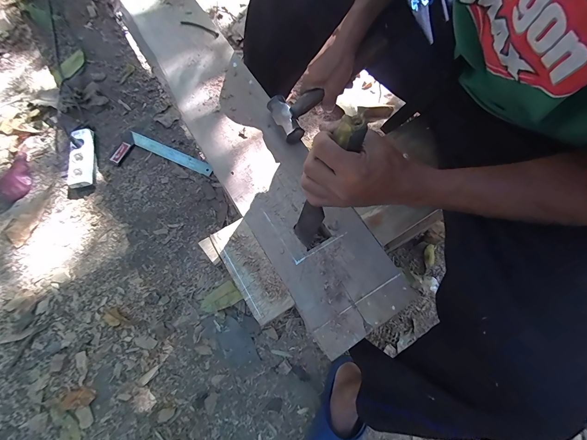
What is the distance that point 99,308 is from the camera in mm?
689

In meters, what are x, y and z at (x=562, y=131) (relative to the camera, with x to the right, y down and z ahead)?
(0.281, -0.093, 0.287)

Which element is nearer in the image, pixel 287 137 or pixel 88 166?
pixel 287 137

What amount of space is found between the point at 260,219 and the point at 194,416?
0.502m

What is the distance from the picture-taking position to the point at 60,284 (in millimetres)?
701

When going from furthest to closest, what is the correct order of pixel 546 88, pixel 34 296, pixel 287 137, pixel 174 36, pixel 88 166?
1. pixel 88 166
2. pixel 34 296
3. pixel 174 36
4. pixel 287 137
5. pixel 546 88

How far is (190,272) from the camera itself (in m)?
0.739

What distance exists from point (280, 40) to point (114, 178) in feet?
1.993

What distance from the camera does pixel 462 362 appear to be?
35.8 centimetres

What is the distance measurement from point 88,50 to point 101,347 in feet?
3.228

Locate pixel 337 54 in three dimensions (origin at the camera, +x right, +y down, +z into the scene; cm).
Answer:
(6.8, -25.4, 42.2)

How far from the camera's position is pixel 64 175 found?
80.7 centimetres

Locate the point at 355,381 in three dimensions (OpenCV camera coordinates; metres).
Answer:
(0.126, 0.333, 0.564)

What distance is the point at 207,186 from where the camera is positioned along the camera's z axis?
80.9cm

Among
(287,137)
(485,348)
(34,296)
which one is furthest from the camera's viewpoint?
(34,296)

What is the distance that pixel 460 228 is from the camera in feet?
1.357

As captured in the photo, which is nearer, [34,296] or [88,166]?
[34,296]

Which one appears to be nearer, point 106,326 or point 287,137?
point 287,137

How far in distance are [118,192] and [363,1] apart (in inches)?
30.14

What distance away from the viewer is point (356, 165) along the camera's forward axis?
0.900 feet

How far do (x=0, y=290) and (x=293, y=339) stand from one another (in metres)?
0.741

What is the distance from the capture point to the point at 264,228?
1.560 ft

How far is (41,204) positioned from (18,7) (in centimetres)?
81.9
